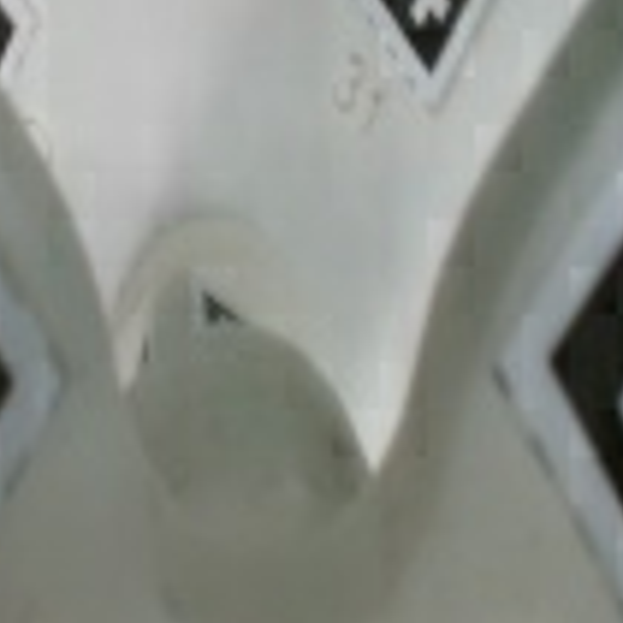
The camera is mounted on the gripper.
Q: As seen in the photo, which lies farther from the camera: point 370,133 or point 614,299?
1: point 370,133
2: point 614,299
A: 1
Q: Tell me the distance between the camera and point 554,430.
1: 4.5 cm
2: 6.7 cm
A: 2
Q: What's the distance from my viewpoint to point 542,614?
1: 7.0 cm
2: 2.0 cm
3: 3.0 cm
4: 4.6 cm
A: 1
Q: If I'm looking through this camera, how far away is point 501,97?
1: 17.7 cm
2: 7.7 cm
3: 11.7 cm
A: 1
Q: Is point 447,566 at less than 3 cm from the camera?
1: No
2: Yes
A: 1
Q: i need the depth for point 436,483
1: 4.1 cm
2: 6.8 cm
A: 2
Q: how far apart point 542,614 and point 370,133
1: 1.4 cm
2: 2.7 cm
3: 10.9 cm
4: 5.5 cm
A: 3
Q: What's the straight distance from point 614,299 over to point 554,430? In cm, please.
A: 0.6 cm
